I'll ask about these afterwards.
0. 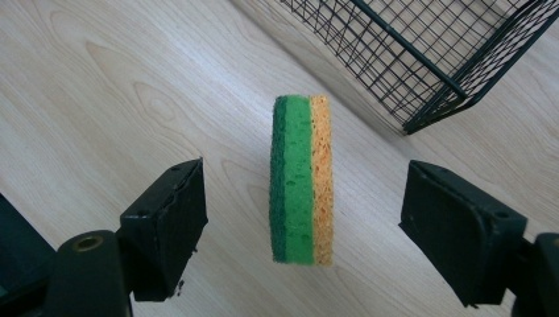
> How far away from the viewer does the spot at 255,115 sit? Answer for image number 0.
9.0 inches
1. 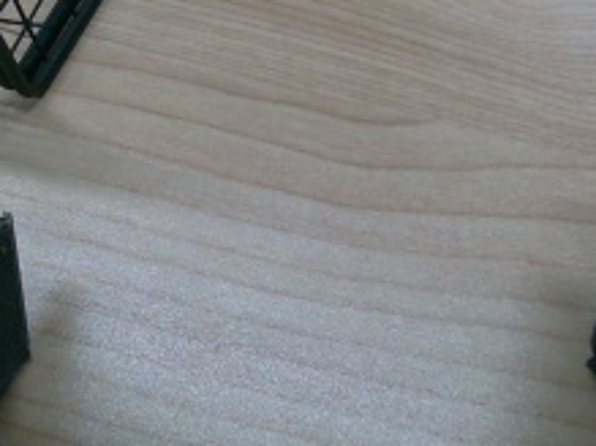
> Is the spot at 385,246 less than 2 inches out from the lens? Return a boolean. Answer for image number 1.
false
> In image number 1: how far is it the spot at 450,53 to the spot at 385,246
1.8 inches
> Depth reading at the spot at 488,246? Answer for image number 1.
4.2 inches
